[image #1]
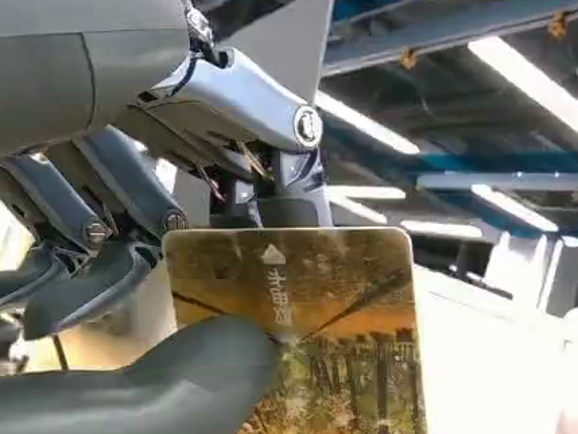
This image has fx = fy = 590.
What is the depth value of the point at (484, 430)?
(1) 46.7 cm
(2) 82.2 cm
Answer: 1
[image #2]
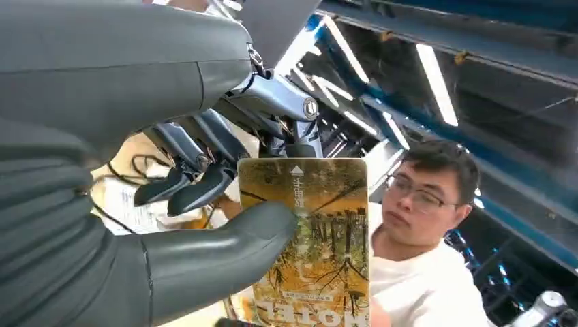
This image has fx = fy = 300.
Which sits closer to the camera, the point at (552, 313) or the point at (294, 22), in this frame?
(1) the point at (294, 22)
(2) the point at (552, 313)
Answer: 1
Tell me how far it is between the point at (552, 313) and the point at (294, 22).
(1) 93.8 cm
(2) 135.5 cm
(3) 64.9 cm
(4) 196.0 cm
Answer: 4
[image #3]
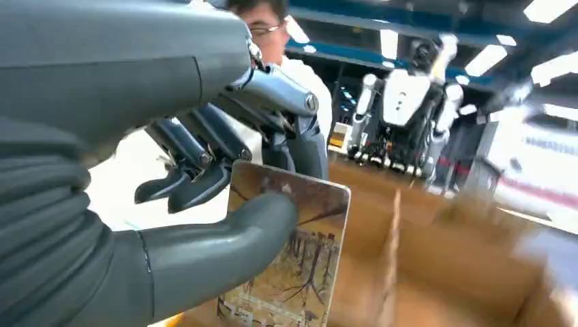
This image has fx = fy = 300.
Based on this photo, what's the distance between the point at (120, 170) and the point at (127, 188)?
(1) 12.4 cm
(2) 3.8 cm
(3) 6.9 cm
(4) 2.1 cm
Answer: 3
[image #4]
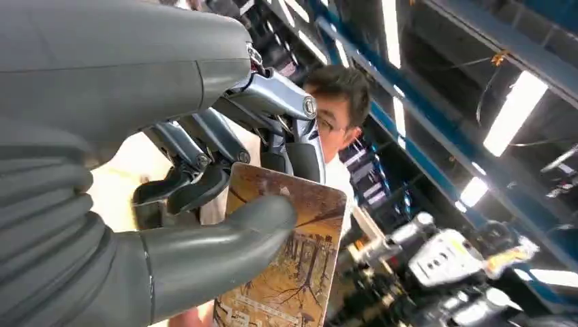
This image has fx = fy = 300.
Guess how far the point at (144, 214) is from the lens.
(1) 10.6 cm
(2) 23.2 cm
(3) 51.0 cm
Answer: 3
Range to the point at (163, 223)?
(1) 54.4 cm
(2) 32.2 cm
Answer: 1
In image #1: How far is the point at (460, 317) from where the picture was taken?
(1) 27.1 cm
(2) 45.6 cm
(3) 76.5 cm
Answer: 2
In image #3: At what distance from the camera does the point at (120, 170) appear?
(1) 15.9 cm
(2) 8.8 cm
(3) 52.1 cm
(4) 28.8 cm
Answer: 3
